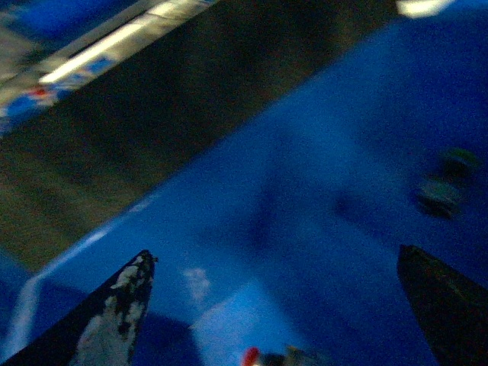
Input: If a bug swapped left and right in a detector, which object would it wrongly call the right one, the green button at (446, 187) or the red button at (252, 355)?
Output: the red button
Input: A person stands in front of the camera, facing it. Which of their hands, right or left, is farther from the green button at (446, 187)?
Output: right
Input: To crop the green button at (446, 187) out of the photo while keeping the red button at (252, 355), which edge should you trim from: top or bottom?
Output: top
